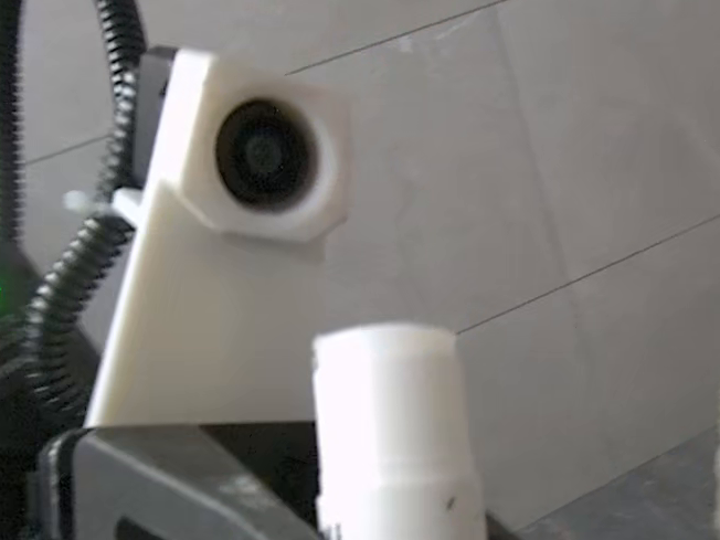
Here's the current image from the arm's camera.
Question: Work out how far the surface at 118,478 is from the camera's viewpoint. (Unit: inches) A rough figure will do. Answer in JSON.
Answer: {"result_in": 5}

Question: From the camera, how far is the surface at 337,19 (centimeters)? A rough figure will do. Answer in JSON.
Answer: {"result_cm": 70}

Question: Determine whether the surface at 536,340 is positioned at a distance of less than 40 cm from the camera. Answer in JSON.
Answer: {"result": false}

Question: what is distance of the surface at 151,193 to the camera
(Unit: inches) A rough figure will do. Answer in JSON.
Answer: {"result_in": 7}

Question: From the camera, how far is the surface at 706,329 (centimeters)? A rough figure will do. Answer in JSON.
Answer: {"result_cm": 79}

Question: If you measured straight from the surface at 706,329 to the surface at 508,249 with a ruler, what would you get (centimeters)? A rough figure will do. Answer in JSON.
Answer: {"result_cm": 26}

